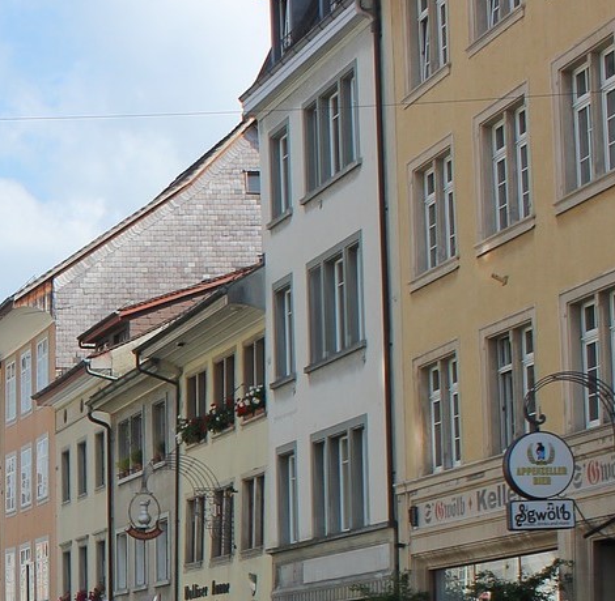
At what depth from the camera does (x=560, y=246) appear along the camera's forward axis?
30.4 m

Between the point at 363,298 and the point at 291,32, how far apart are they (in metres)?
7.08

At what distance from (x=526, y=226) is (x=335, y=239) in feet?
28.6

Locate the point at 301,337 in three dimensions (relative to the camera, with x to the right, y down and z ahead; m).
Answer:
(-0.11, 0.68, 41.48)

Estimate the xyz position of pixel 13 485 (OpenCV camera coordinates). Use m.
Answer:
(-9.15, 5.77, 71.13)

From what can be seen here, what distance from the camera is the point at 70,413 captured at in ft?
205

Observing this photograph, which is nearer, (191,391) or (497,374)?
(497,374)

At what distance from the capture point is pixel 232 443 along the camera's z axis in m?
46.3

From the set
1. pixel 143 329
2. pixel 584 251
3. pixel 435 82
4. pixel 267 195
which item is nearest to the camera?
pixel 584 251

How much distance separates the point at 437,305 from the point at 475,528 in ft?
12.8

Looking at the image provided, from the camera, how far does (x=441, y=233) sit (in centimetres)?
3522

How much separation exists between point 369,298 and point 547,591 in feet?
29.6

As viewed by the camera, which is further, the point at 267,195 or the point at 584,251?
the point at 267,195

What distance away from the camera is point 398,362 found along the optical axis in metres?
36.7

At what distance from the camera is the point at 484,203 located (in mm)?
33151

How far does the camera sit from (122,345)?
57753 millimetres

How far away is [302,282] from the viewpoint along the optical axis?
137 feet

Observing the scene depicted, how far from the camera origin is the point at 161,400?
52516 millimetres

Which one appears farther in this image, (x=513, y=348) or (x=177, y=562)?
(x=177, y=562)

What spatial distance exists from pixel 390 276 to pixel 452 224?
2543 millimetres

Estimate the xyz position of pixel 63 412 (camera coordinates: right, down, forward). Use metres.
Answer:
(-6.80, 3.12, 63.60)

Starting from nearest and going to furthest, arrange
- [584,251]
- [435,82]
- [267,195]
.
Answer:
1. [584,251]
2. [435,82]
3. [267,195]

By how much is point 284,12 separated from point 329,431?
8.81 metres
